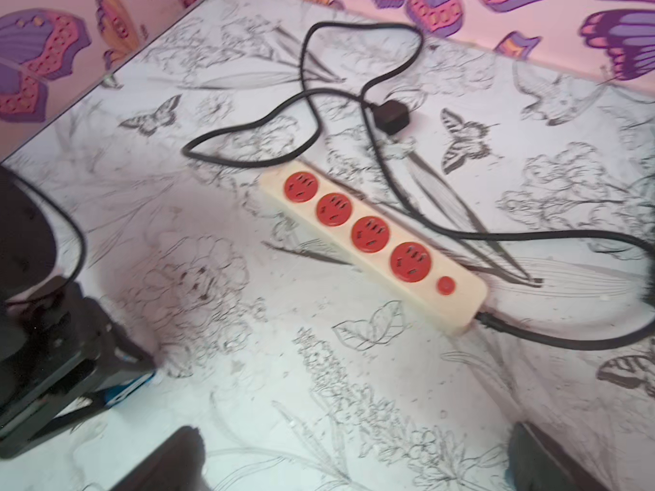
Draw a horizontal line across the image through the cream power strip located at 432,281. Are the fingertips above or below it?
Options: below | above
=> below
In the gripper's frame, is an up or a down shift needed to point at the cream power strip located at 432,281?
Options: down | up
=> down
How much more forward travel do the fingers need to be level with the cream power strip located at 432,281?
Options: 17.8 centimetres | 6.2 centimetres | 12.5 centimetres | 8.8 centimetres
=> 17.8 centimetres
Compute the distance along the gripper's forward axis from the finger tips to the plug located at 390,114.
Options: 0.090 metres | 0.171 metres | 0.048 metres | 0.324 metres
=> 0.324 metres
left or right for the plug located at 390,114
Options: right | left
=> right
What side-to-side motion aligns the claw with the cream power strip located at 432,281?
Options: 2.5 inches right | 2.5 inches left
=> 2.5 inches right
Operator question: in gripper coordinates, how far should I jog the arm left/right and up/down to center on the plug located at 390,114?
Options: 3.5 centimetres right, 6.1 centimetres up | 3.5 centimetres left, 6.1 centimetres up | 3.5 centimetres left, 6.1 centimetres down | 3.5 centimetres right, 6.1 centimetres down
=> 3.5 centimetres right, 6.1 centimetres up
